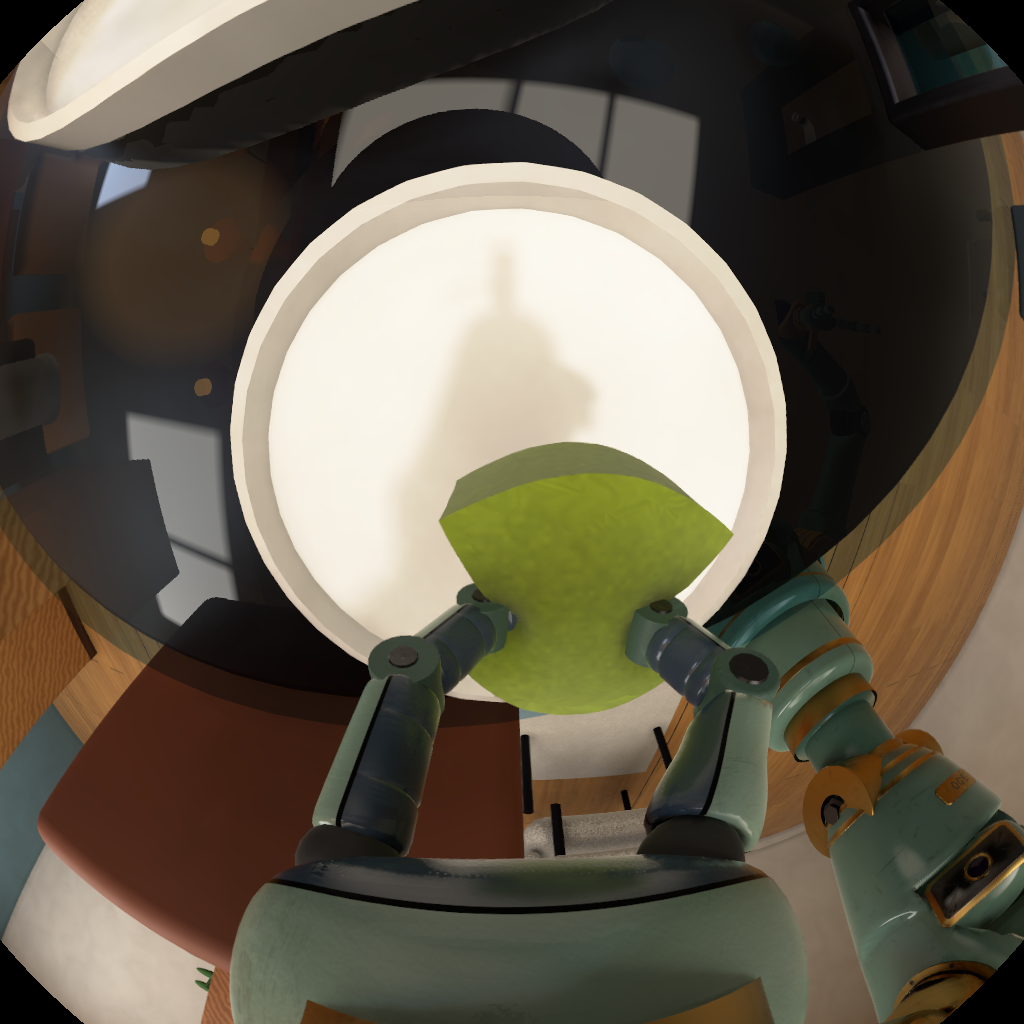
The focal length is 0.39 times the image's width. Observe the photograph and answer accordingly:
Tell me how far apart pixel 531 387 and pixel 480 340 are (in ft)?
0.09

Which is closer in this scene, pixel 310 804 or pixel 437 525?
pixel 437 525

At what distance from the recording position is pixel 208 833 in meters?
0.16

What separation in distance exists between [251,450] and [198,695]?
308 millimetres

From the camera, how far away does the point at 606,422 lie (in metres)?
0.15

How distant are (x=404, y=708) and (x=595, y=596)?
1.50 inches

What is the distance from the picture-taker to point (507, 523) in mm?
66

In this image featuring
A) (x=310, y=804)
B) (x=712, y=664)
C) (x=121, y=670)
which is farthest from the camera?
(x=121, y=670)

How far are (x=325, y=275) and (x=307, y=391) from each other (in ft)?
0.15

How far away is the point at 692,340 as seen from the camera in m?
0.14

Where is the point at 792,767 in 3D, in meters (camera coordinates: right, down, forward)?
(1.712, 1.559, 1.680)

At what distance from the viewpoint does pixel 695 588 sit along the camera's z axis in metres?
0.17

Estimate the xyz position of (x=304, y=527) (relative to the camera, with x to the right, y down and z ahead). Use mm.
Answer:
(-92, 7, 161)

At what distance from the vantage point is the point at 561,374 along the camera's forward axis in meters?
0.14

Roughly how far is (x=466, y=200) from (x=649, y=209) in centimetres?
6.4

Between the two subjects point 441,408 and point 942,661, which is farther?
point 942,661

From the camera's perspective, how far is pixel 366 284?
0.12 m

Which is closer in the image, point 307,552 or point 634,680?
point 634,680

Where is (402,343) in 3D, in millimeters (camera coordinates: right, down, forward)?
(-41, -64, 139)

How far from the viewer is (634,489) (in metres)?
0.06

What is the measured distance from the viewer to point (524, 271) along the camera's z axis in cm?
12.8

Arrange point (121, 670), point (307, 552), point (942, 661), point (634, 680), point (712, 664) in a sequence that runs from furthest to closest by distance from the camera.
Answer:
1. point (942, 661)
2. point (121, 670)
3. point (307, 552)
4. point (634, 680)
5. point (712, 664)
